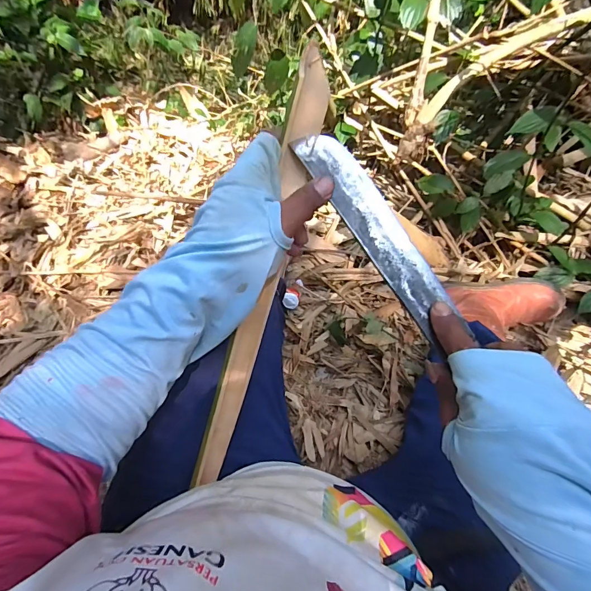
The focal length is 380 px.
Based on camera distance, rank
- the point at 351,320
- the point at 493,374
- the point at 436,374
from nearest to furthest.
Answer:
1. the point at 493,374
2. the point at 436,374
3. the point at 351,320

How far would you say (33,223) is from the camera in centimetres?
119.8

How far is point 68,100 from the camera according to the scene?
5.866 feet

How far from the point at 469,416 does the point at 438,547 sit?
290 mm

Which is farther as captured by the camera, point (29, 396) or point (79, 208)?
point (79, 208)

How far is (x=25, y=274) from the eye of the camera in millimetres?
1012

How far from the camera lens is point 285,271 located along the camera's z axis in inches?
36.23

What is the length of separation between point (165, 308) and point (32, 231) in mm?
1174

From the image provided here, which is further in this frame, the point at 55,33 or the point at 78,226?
the point at 55,33

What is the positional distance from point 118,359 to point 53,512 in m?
0.100

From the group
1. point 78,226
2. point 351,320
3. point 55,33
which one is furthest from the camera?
point 55,33

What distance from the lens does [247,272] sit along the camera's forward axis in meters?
0.286

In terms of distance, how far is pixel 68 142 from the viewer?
183.0cm

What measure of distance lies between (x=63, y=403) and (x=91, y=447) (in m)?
0.041

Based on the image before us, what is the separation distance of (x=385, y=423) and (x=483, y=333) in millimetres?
258

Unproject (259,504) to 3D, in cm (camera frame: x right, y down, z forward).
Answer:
(-3.0, 17.3, 30.8)

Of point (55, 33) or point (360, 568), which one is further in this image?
point (55, 33)

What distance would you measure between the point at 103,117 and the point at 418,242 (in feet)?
5.259

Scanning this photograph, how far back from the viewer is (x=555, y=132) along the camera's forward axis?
2.756 ft

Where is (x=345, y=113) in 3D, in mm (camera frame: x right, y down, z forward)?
(120, -441, 924)

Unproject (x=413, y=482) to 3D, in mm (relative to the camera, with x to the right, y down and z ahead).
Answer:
(161, 257, 516)

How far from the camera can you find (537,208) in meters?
0.899

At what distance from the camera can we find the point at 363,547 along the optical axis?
30.6cm
